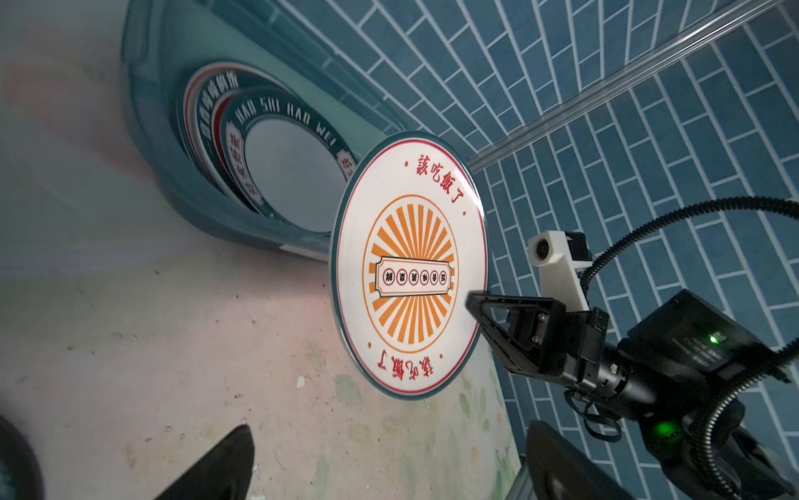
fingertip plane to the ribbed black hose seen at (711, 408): 87 millimetres
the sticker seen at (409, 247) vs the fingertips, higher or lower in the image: higher
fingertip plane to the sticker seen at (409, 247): 124 millimetres
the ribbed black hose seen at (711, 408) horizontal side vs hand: right
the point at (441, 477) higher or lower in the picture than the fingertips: lower
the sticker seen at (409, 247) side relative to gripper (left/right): right
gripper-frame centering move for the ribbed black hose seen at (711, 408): right by 255 millimetres, then down by 104 millimetres
